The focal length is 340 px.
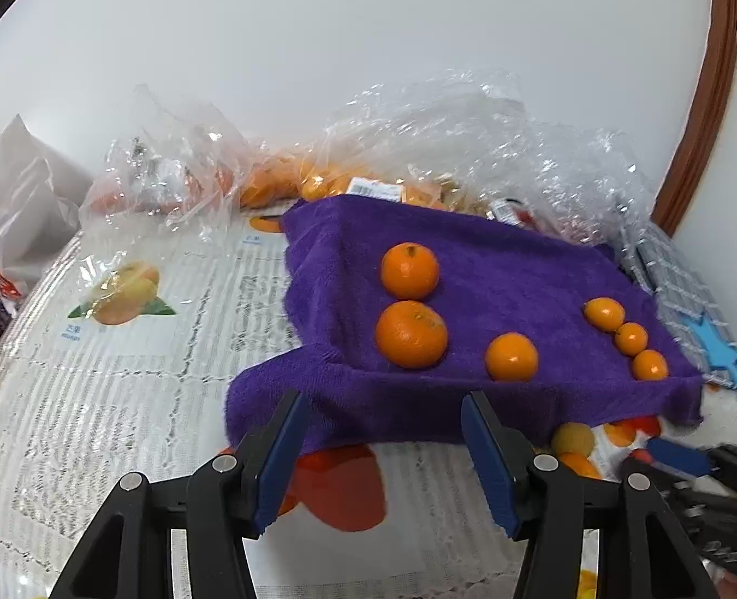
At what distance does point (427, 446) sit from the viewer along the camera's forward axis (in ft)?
0.522

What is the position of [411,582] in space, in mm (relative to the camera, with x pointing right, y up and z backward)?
(16, -117, -101)

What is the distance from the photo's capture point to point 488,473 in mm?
77

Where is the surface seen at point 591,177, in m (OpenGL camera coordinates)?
(0.283, 0.160, -0.339)

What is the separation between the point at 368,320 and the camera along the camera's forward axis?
21.6 centimetres

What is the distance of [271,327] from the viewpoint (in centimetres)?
20.4

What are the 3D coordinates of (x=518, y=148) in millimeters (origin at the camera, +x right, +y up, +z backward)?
(193, 199, -373)

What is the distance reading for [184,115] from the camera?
241 mm

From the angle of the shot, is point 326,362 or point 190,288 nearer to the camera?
point 326,362

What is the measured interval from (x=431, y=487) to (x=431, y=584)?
50 millimetres

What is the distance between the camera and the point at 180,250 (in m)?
0.245

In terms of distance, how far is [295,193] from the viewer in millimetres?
352

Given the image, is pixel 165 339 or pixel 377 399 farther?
pixel 165 339

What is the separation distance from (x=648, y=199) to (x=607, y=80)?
0.227 m

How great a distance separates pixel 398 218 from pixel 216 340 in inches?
7.68

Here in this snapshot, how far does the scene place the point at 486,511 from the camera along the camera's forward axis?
132mm

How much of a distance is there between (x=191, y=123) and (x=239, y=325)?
0.201 m

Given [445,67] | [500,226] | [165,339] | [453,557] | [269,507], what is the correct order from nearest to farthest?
[269,507] < [453,557] < [165,339] < [500,226] < [445,67]

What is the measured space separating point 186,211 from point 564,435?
32.1 centimetres

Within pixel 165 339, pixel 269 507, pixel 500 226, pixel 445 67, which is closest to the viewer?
pixel 269 507

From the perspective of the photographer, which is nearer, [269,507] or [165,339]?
[269,507]

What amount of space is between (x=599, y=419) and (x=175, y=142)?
1.318 ft

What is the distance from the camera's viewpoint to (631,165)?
0.974 feet
